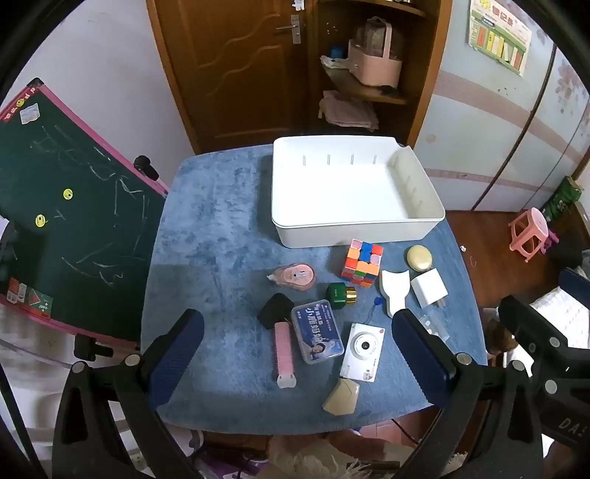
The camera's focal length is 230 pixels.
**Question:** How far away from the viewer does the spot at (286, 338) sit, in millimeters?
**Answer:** 314

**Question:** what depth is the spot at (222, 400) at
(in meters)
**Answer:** 0.281

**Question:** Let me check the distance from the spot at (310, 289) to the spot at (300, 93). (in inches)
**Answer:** 49.2

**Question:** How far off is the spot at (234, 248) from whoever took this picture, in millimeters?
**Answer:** 413

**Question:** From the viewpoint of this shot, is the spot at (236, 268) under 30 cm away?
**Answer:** no

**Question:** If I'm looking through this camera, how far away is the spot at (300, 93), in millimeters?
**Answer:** 1136

